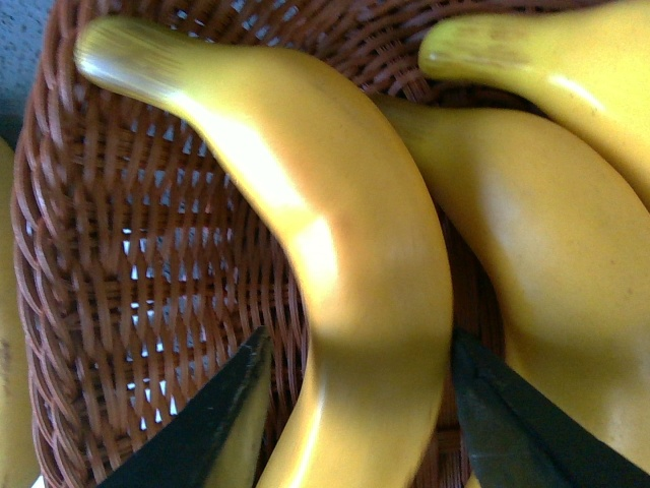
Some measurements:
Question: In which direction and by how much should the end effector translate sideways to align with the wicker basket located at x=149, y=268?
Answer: 2.6 inches left.

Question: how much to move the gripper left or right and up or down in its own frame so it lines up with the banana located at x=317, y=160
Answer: 0.4 inches left and 1.7 inches up.

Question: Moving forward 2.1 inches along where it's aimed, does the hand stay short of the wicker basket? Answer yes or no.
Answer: No.

